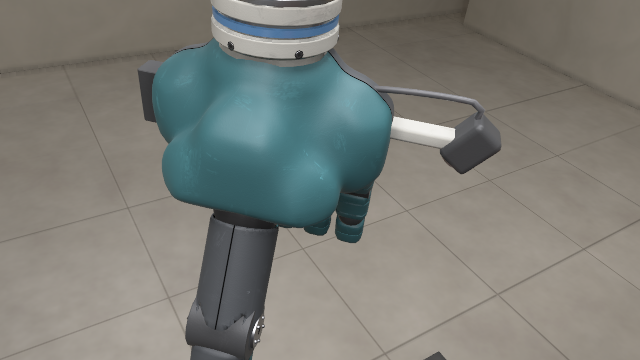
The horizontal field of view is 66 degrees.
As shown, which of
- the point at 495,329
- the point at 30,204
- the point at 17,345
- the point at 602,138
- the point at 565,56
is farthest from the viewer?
the point at 565,56

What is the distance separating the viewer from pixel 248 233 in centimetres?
23.7

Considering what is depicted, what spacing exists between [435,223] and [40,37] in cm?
233.6

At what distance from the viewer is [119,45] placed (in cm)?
296.4

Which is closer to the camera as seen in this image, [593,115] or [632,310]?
[632,310]

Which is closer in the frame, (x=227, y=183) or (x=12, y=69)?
(x=227, y=183)

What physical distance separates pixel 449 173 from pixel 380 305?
0.896 meters

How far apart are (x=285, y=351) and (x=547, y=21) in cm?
301.9

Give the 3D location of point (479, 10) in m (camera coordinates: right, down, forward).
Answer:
(1.249, -1.327, 3.869)

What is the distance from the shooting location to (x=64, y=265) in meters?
1.666

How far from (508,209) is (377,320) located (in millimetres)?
883

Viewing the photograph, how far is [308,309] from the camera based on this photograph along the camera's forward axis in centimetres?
160.6

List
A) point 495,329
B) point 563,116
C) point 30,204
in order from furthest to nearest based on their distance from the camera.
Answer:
point 563,116 → point 30,204 → point 495,329

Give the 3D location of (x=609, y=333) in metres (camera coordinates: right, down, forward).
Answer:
(0.957, 0.508, 1.634)

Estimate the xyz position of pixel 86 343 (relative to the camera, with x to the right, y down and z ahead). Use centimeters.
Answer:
(-68.0, 47.6, 143.9)

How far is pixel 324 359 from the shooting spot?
1.464 meters

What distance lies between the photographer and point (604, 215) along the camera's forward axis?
7.055 ft

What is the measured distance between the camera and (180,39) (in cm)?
314.2

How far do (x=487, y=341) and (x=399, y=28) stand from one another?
9.398 ft

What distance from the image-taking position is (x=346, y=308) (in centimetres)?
162.3

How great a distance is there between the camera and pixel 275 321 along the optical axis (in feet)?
5.110

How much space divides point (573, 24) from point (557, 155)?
1248mm

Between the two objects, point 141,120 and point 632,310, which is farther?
point 141,120
